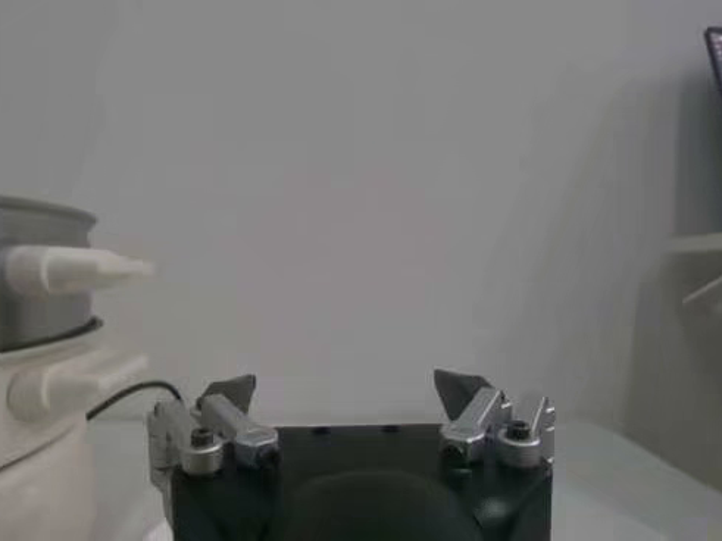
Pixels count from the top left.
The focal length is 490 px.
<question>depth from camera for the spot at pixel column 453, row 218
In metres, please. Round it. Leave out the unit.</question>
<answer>0.63</answer>
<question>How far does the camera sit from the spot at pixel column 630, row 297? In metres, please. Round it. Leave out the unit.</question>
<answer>0.67</answer>
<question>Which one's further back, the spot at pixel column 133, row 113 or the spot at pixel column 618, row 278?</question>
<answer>spot at pixel column 618, row 278</answer>
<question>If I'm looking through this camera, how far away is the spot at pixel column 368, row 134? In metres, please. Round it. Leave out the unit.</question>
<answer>0.61</answer>
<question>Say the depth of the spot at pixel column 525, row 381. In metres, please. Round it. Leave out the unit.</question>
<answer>0.65</answer>
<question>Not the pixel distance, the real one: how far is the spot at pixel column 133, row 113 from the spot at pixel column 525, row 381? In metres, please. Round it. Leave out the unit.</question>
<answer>0.60</answer>
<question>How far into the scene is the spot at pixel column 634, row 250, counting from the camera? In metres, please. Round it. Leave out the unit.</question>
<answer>0.67</answer>
